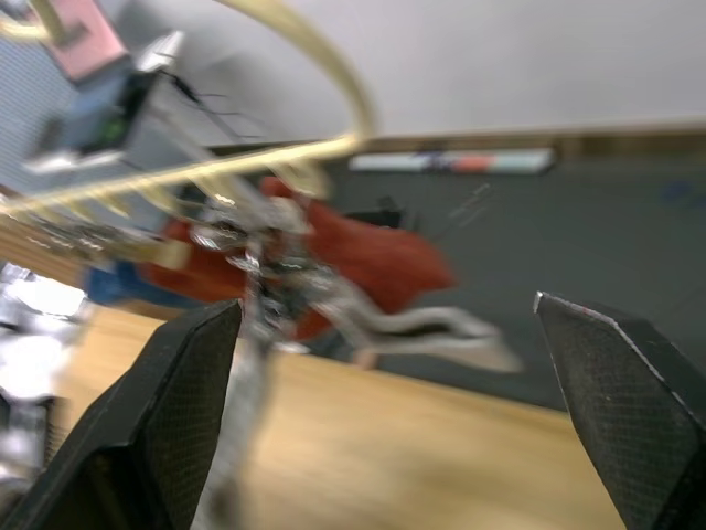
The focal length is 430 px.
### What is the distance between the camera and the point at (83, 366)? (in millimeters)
606 mm.

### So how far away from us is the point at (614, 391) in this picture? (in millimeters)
74 mm.

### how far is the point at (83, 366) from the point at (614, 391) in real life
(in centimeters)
69.7 cm.

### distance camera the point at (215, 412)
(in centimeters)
8.6 cm.

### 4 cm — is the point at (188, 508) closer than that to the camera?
No.

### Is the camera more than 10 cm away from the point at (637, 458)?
No.

